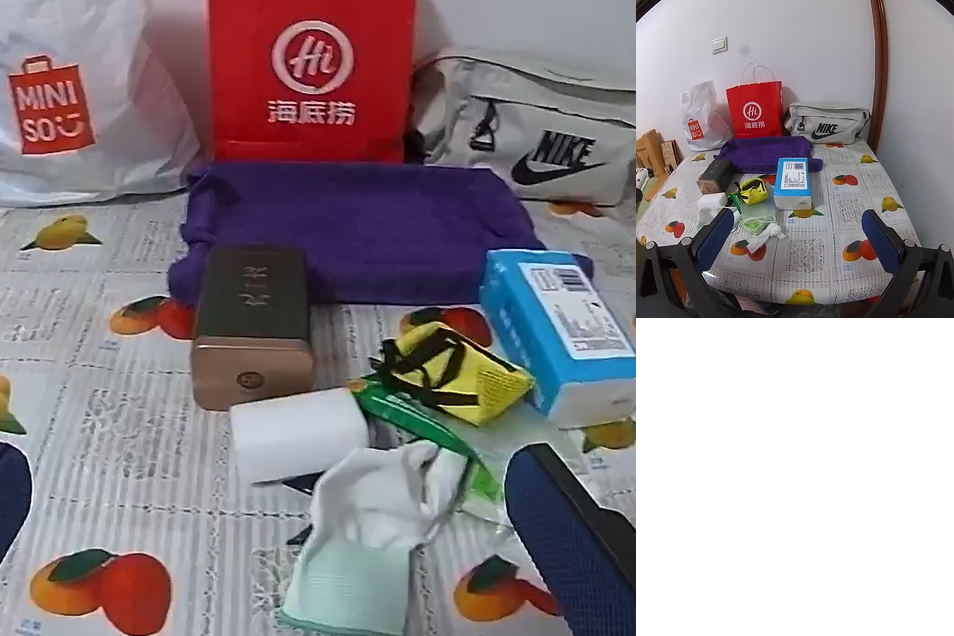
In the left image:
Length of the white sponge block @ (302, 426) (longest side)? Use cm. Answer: 8.2 cm.
